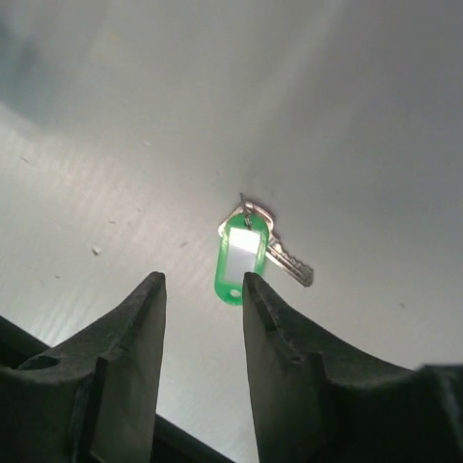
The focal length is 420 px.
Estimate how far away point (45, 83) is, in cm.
18.7
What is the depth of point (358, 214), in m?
0.188
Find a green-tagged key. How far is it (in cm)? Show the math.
Position in the image: (242, 250)
Edges: (219, 255), (265, 263)
Size in pixels = √((265 - 219)² + (263 - 255)²) = 47 px
Real size ≈ 2.3 cm
Distance from the camera = focal length × real size / size in pixels = 420 × 2.3 / 47 = 20.6 cm
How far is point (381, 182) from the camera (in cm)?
18.2
